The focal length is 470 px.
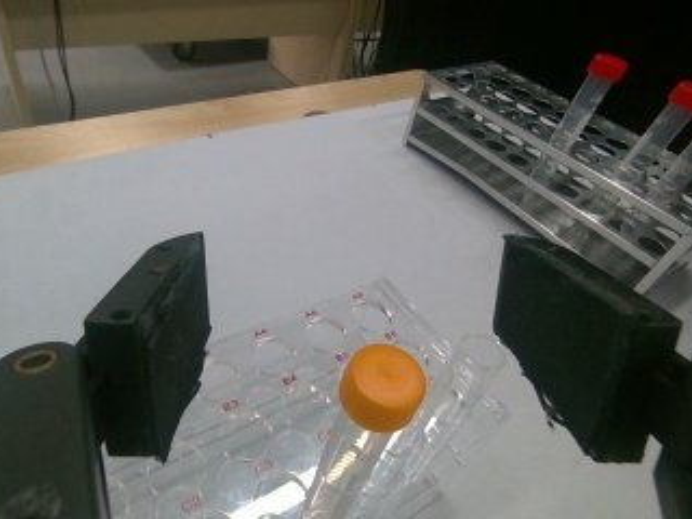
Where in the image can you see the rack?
[517,139]

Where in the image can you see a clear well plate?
(280,362)

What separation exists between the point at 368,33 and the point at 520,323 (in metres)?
1.89

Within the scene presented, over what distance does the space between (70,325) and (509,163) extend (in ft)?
1.11

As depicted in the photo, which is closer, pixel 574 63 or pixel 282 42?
pixel 574 63

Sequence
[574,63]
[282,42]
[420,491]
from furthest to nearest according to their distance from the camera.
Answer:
[282,42]
[574,63]
[420,491]

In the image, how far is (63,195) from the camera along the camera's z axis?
0.32 metres

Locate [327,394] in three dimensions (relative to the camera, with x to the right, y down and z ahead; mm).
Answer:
(-7, 50, 173)

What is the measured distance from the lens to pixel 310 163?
0.41m

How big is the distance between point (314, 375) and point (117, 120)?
385mm

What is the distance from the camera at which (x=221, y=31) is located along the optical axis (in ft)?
5.12

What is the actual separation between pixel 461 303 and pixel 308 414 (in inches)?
7.25

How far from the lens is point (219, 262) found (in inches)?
12.01

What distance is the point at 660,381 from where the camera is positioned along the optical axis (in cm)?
7.3

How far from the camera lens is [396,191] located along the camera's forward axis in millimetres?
408

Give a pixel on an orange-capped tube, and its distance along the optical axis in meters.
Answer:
(381, 388), 0.118 meters

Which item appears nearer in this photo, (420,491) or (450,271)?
(420,491)

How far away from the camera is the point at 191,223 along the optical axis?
326mm

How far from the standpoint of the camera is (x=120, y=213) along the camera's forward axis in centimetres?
31.9

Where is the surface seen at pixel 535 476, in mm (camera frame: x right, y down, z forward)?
(94, 109, 243)
